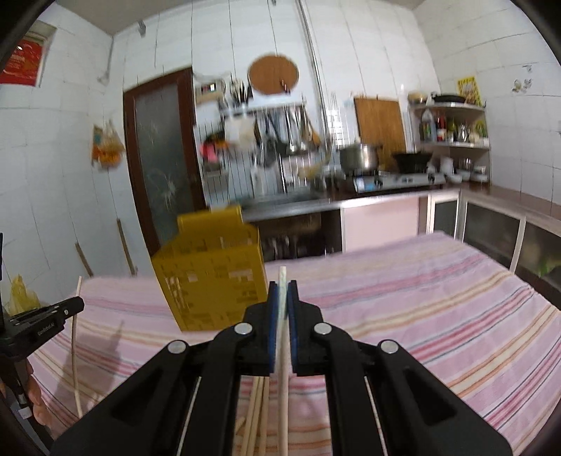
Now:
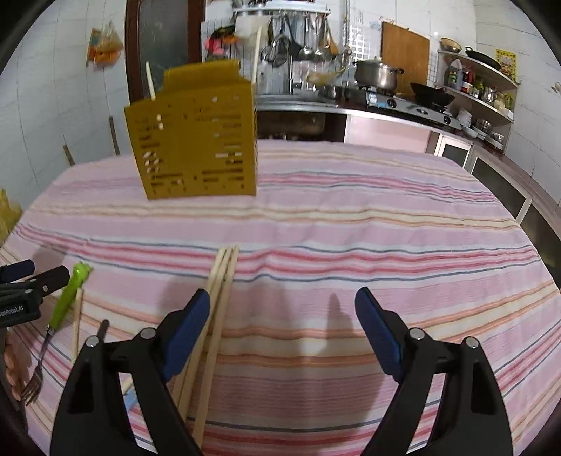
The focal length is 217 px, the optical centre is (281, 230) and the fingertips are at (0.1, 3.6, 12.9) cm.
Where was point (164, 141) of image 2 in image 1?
[191, 291]
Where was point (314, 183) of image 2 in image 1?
[320, 305]
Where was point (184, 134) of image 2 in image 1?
[207, 285]
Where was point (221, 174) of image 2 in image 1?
[243, 314]
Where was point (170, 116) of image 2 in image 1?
[194, 271]
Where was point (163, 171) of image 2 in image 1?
[193, 312]
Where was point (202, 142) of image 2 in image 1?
[223, 292]
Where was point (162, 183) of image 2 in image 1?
[193, 321]
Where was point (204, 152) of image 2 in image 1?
[226, 299]
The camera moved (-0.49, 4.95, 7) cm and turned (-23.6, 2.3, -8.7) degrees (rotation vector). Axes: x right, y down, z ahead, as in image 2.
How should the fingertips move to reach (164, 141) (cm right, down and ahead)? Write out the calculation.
Match in image 1: (191, 291)
Lens distortion: too large to triangulate
Estimated depth ~ 20.4 cm
Right of the camera ~ -13.3 cm
Down from the camera ~ -10.1 cm
From the fingertips = (right, down, depth) - fingertips = (-13.3, -10.1, 20.4) - (0.1, 3.6, 12.9) = (-13.4, -13.7, 7.5) cm
Would the fingertips close on that exact spot? no
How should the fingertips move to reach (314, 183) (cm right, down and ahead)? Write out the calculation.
Match in image 1: (320, 305)
Lens distortion: too large to triangulate
Estimated depth ~ 27.4 cm
Right of the camera ~ 4.3 cm
Down from the camera ~ -6.1 cm
From the fingertips = (right, down, depth) - fingertips = (4.3, -6.1, 27.4) - (0.1, 3.6, 12.9) = (4.2, -9.7, 14.5) cm
Would the fingertips close on that exact spot? no
